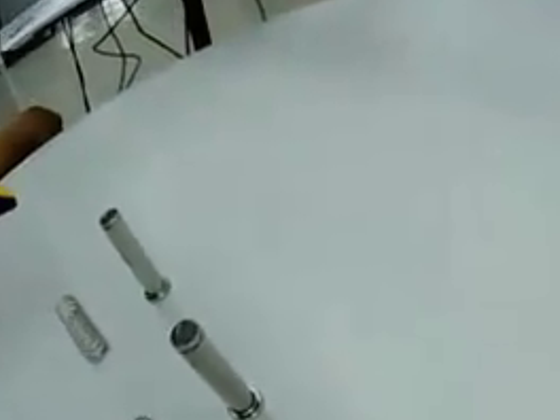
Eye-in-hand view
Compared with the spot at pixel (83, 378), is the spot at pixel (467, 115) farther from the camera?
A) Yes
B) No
A)
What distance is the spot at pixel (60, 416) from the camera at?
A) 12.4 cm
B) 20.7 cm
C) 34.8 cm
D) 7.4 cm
B)
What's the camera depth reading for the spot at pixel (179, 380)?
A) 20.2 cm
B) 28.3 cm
A)
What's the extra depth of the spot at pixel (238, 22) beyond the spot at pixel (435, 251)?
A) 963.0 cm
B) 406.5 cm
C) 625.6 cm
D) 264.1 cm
D)
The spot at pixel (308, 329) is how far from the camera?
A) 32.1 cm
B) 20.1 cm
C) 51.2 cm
B)
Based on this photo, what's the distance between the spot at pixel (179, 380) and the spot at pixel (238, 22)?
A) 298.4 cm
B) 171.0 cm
A)
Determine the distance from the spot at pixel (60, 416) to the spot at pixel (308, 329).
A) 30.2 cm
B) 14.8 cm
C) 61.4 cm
B)
